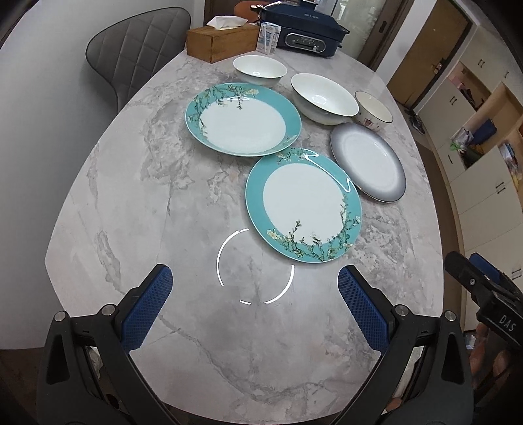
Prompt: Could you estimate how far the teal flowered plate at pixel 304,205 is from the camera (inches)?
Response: 11.9 inches

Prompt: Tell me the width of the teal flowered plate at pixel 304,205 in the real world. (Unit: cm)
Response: 19.4 centimeters

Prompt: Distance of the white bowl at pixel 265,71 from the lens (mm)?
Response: 419 millimeters

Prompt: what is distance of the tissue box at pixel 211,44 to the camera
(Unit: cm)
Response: 40.7 centimeters

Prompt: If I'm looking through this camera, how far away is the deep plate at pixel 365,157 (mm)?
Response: 387 millimeters

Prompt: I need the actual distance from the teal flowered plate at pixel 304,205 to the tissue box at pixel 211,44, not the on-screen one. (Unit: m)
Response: 0.498 meters

